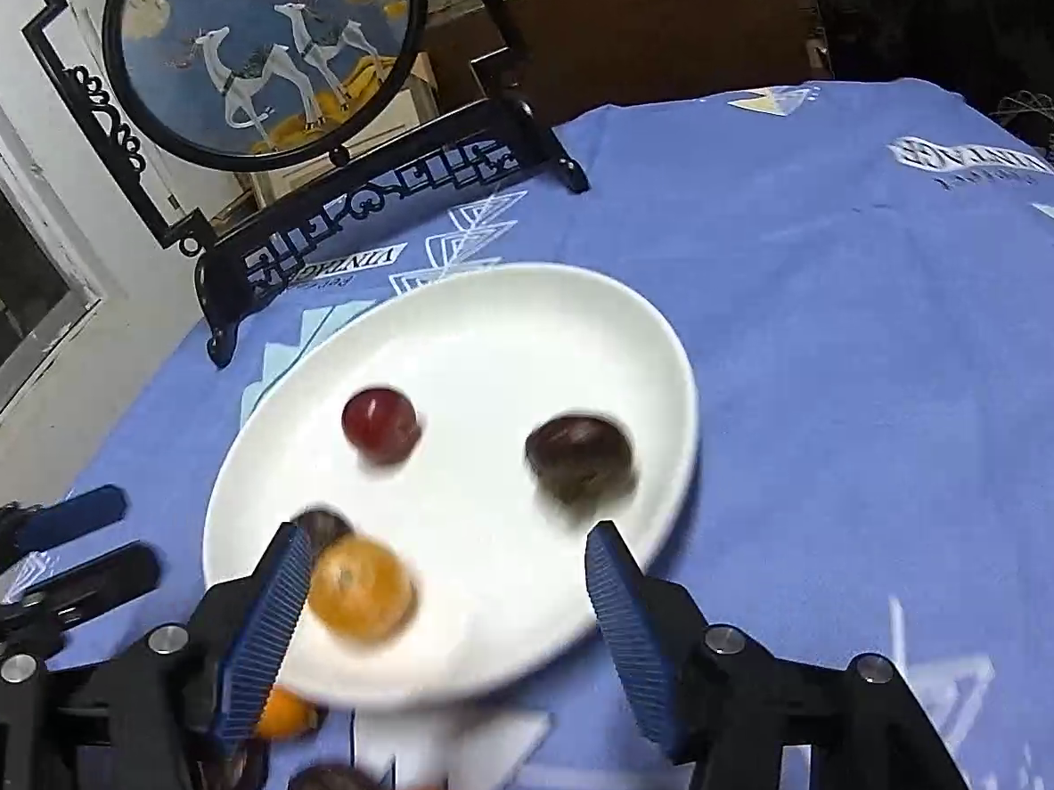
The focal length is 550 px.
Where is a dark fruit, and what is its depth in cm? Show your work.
Position in the image: (379, 419)
Opposite edges: (354, 396), (410, 452)
Size in the image = √((410 − 354)² + (452 − 396)²) = 79 px
Physical size ≈ 4.1 cm
Depth = focal length × physical size ÷ size in the image = 550 × 4.1 ÷ 79 = 28.5 cm
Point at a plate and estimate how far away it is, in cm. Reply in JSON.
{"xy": [488, 351], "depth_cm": 32.2}
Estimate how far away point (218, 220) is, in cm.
144.4
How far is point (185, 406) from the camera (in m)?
0.479
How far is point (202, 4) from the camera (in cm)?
37.0
